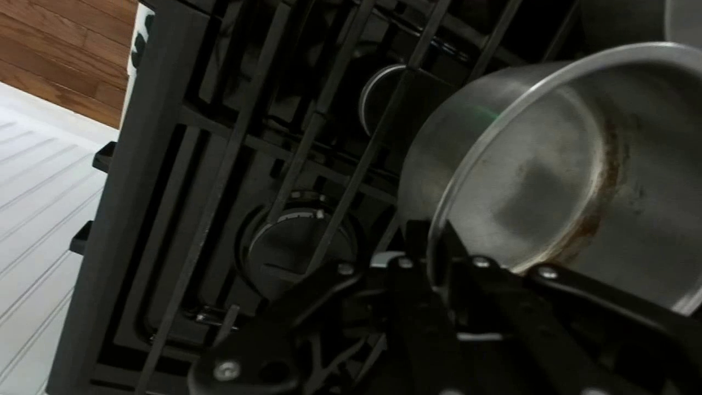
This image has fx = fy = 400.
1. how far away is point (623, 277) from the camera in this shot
Around 22.1 centimeters.
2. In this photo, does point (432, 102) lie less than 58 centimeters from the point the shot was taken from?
Yep.
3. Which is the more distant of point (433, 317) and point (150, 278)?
Point (150, 278).
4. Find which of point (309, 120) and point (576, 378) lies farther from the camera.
Point (309, 120).
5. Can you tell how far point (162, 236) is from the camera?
Around 36.2 centimeters.
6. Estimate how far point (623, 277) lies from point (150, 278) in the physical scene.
Around 37.4 centimeters.
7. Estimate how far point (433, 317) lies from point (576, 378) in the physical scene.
Around 3.0 centimeters.
